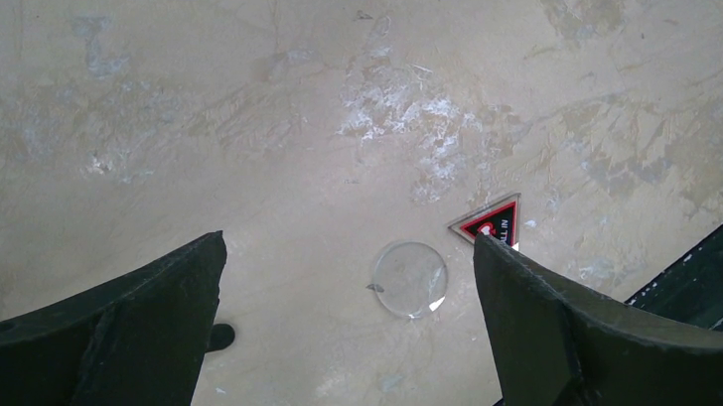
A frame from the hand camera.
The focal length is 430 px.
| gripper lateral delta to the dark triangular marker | Right 4.5 inches |
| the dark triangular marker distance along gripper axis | 5.2 inches |
